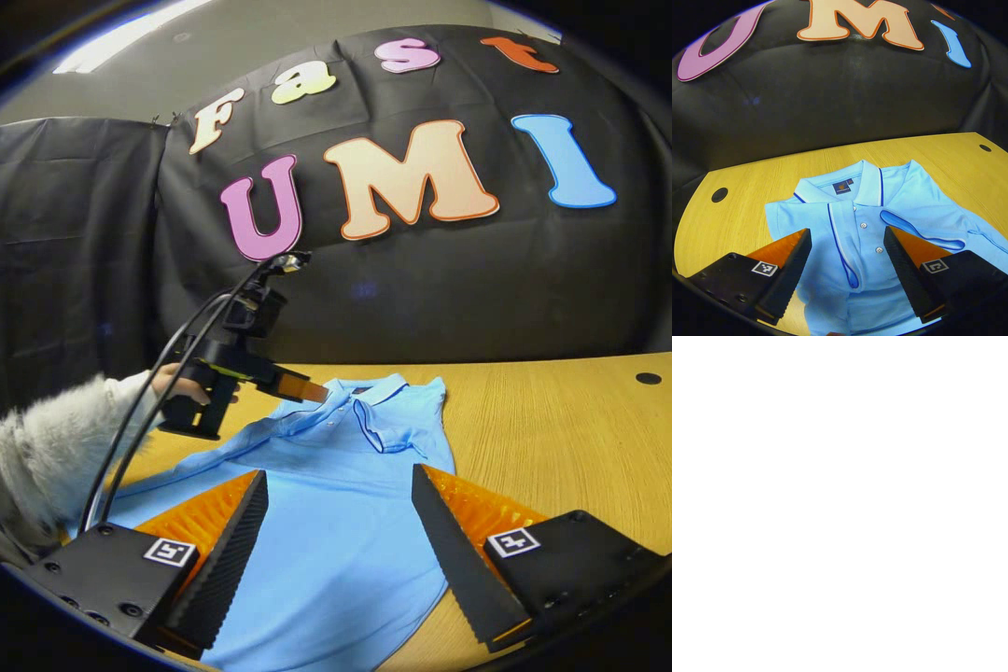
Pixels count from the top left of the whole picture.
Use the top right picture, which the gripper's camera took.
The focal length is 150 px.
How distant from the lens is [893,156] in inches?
14.08

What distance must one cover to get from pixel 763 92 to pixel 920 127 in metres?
0.47

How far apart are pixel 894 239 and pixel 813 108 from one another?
332 mm

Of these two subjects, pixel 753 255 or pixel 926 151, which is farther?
pixel 926 151

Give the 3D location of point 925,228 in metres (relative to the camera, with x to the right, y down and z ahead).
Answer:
(0.119, 0.095, 0.167)

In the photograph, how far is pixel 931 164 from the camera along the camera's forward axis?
0.32m

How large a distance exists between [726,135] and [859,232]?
1.305 feet

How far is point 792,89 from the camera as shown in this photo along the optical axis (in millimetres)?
280

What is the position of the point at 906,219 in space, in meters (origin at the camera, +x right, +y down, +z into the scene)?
(0.092, 0.081, 0.183)

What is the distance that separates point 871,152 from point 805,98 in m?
0.23

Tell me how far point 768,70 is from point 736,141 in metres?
0.22

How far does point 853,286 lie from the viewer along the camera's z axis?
0.382 feet

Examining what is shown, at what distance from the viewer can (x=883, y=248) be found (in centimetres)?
15.8

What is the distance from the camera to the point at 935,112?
15.36 inches

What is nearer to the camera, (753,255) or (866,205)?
(753,255)

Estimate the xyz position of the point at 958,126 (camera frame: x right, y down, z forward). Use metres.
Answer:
(0.479, -0.199, 0.449)

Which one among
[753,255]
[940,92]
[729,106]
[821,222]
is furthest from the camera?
[940,92]

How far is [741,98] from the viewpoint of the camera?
254 millimetres

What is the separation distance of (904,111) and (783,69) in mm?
339

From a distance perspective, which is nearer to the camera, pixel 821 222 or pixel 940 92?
pixel 821 222

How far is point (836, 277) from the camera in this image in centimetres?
12.8

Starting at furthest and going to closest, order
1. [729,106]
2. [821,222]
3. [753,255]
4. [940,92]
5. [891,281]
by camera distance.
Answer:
1. [940,92]
2. [729,106]
3. [821,222]
4. [891,281]
5. [753,255]

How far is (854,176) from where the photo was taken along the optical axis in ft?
0.96
